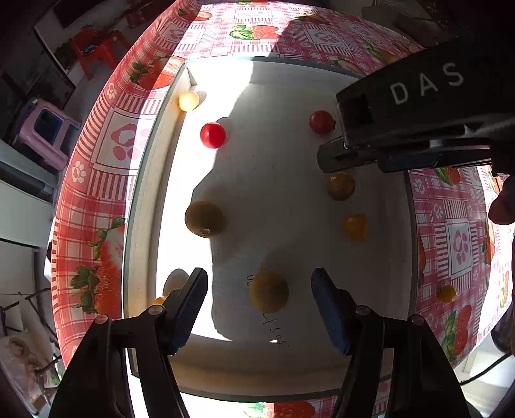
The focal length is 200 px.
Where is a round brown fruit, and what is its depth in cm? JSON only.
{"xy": [204, 219], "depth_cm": 12.6}
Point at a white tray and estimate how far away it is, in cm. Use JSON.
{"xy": [265, 179], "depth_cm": 15.6}
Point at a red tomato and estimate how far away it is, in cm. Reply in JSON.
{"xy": [211, 132], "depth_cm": 14.3}
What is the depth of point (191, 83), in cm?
17.9
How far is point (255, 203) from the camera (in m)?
0.15
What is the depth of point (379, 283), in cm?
14.0
